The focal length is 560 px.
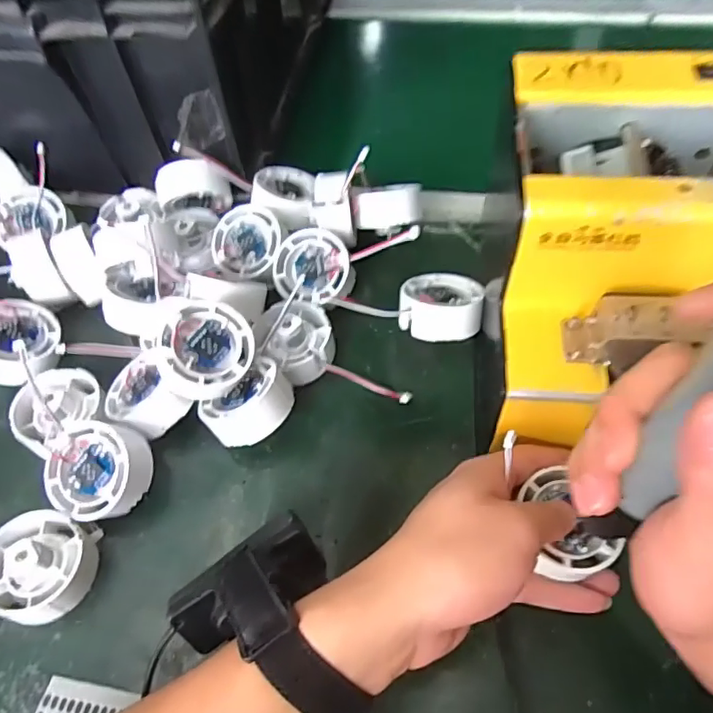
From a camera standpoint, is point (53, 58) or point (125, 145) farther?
point (125, 145)

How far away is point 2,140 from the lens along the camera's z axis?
1.552 ft

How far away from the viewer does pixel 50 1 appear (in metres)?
0.359

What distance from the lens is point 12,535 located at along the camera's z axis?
0.311 meters

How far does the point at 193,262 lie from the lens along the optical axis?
42.2 cm

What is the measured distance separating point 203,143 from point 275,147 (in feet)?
0.283

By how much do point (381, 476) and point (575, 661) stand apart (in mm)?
137

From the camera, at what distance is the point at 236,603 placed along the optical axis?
0.754 ft

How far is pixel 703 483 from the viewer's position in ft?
0.494

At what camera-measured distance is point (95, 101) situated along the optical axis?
0.431m

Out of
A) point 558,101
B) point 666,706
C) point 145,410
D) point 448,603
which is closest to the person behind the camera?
point 448,603

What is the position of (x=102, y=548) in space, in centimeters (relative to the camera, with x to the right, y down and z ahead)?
(-14.8, 11.2, 32.7)

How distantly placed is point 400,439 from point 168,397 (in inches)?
5.60

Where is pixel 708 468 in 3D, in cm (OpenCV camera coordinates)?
(9.4, 3.0, 14.8)

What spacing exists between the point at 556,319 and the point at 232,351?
0.183m

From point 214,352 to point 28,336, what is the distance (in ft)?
0.500

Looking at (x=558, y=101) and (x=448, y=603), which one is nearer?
(x=448, y=603)

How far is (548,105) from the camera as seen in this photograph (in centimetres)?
29.7

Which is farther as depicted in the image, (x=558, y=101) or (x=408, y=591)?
(x=558, y=101)

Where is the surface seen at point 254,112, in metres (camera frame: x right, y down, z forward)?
(-0.086, -0.206, 0.488)

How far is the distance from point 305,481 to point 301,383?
0.218 feet

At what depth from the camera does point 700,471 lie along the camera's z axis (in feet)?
0.492

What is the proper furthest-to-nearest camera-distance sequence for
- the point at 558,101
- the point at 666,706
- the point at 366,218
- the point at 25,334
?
the point at 366,218 > the point at 25,334 > the point at 558,101 > the point at 666,706
